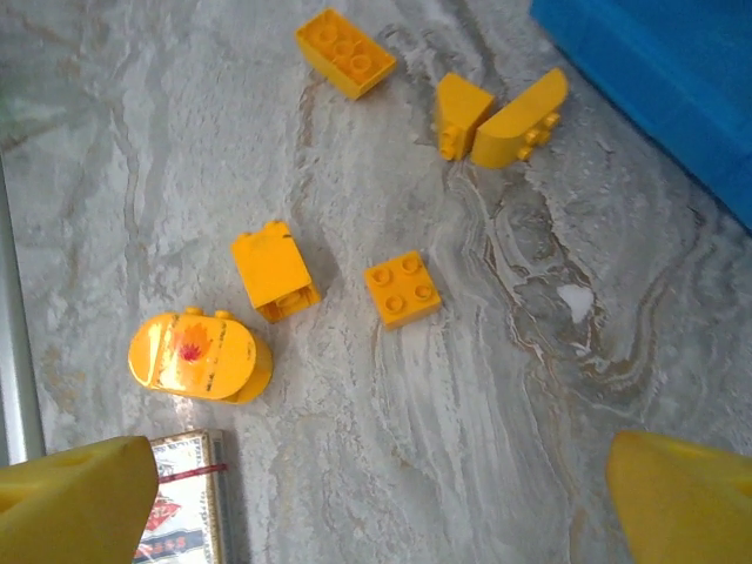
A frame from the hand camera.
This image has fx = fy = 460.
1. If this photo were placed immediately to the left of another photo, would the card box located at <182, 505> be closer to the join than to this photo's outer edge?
no
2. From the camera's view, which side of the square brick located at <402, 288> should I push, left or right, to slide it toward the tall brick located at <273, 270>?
right
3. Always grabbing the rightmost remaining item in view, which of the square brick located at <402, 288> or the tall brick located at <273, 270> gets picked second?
the tall brick
